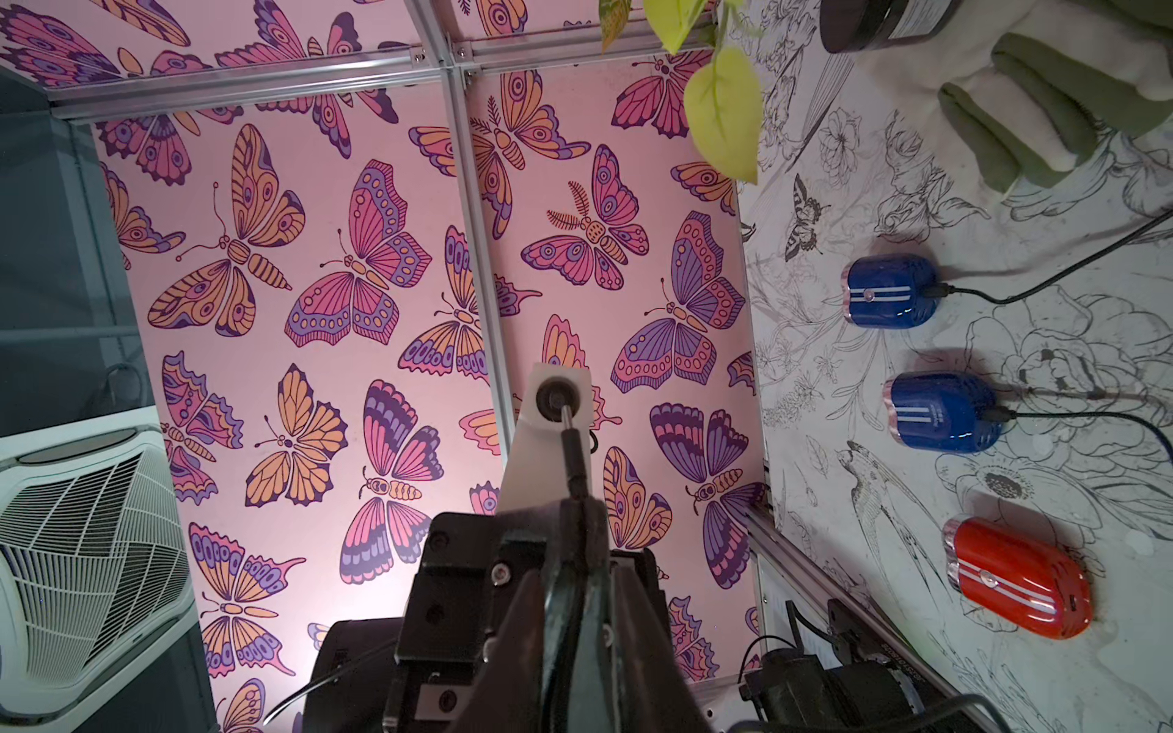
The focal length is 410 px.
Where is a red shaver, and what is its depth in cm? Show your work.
Position in the image: (1019, 579)
Edges: (1000, 616), (1032, 538)
Apparent span = sqrt((1032 - 1000)^2 + (616 - 538)^2) = 84 px
Real span: about 5.3 cm
Distance from the camera = focal length * real span / apparent span = 410 * 5.3 / 84 = 25.9 cm
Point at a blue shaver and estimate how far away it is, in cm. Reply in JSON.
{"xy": [889, 292], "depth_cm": 31.8}
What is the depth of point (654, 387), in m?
0.696
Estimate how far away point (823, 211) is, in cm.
42.1
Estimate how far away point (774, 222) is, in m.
0.509
